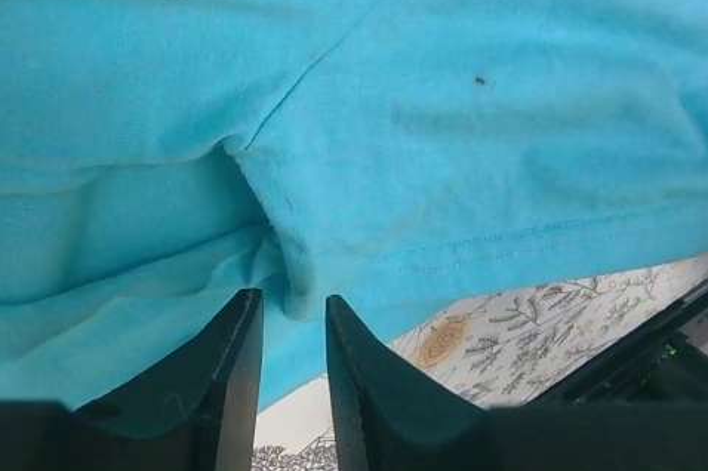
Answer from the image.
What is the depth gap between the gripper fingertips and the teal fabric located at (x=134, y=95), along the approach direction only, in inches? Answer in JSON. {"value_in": 0.7}
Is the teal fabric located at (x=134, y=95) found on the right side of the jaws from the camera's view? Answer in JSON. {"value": false}
